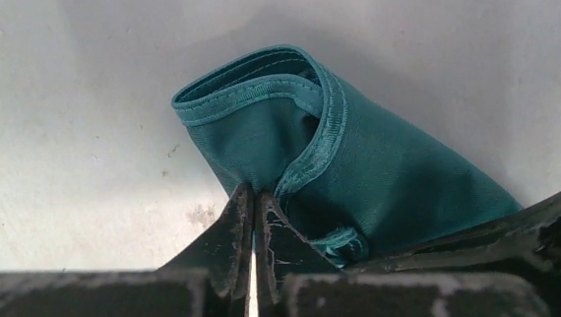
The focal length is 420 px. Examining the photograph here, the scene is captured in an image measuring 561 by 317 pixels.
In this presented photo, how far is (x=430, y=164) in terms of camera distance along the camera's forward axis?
15.3 centimetres

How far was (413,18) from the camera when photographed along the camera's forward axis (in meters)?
0.15

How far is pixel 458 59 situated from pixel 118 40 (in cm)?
12.1

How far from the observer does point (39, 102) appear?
0.475 ft

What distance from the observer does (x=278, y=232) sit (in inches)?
4.00

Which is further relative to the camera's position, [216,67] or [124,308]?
[216,67]

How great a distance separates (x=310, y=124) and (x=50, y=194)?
0.331ft

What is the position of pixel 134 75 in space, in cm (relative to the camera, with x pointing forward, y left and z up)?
(14.5, 5.1, 2.9)

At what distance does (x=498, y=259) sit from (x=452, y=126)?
0.221ft

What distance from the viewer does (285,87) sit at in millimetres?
140

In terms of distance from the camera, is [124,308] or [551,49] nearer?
[124,308]

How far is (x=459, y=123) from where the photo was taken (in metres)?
0.16

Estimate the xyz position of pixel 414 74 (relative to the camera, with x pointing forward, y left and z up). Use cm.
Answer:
(15.6, -4.9, 3.1)

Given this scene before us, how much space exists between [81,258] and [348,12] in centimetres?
13.8

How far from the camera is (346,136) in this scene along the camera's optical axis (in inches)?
5.61

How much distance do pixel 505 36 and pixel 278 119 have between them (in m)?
0.09

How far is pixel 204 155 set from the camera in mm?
148

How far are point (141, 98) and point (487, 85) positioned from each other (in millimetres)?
127

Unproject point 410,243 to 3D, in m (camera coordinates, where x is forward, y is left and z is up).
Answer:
(0.156, -0.047, -0.031)

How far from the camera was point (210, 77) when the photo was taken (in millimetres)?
146

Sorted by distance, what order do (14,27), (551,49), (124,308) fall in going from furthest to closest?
(551,49) > (14,27) > (124,308)

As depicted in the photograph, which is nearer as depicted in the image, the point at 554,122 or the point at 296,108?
the point at 296,108

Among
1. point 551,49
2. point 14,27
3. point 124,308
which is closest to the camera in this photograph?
point 124,308
